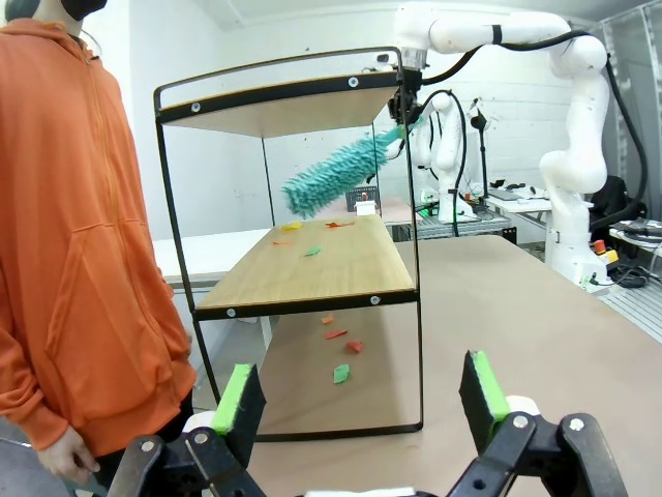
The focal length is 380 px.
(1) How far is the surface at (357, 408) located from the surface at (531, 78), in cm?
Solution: roughly 399.6 cm
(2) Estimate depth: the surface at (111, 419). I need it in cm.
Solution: roughly 42.1 cm
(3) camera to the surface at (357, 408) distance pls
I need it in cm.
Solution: roughly 40.6 cm
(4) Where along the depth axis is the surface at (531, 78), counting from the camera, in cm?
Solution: roughly 320.2 cm
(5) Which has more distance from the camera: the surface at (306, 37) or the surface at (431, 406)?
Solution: the surface at (306, 37)
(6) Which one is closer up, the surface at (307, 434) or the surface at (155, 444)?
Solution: the surface at (155, 444)
